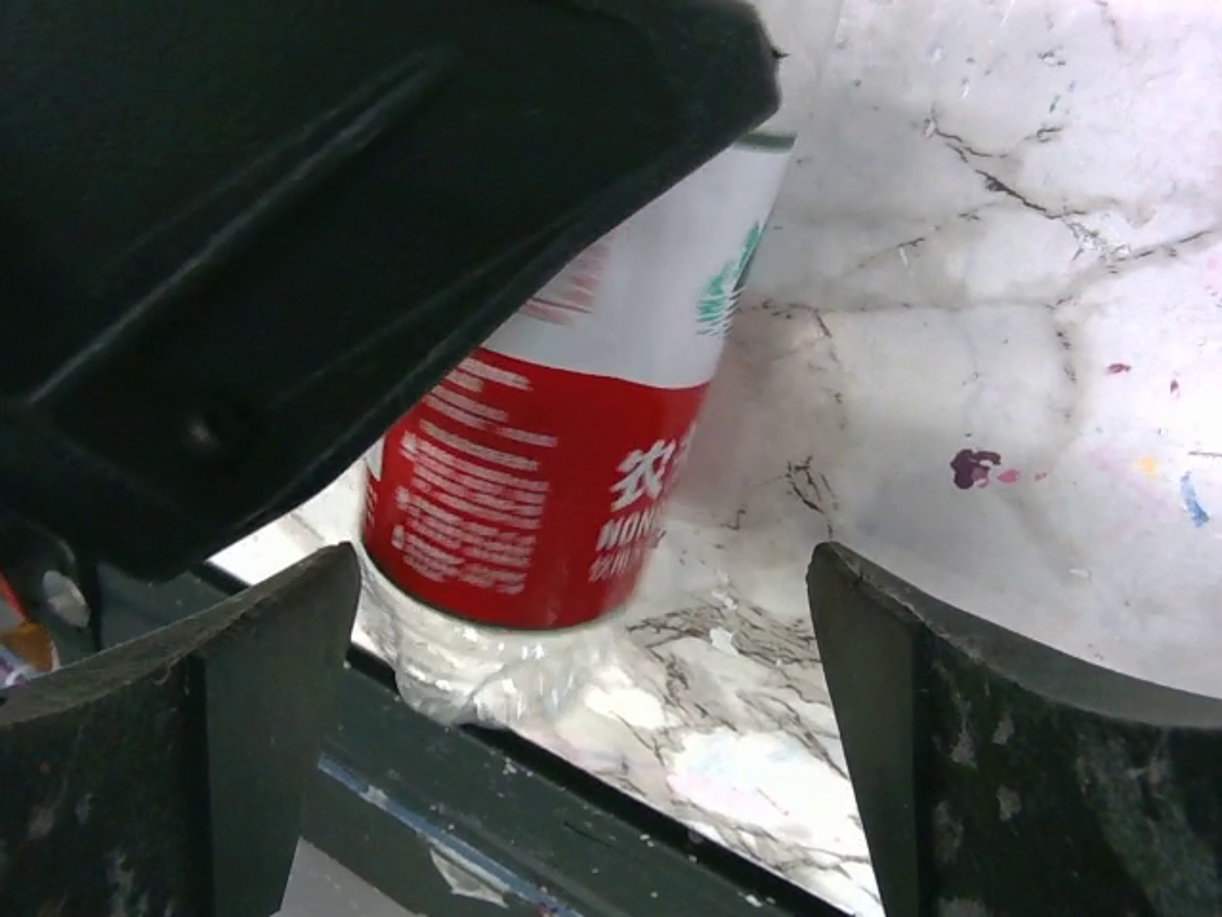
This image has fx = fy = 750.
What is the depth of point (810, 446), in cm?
16.1
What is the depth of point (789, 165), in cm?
14.1
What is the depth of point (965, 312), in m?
0.137
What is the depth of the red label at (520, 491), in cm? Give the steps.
Physical size ≈ 4.8 cm
Opposite edges: (380, 470), (657, 513)
Size in the image = sqrt((657 - 380)^2 + (513 - 470)^2) = 280 px
Depth = focal length * physical size / size in the image = 750 * 4.8 / 280 = 12.9 cm
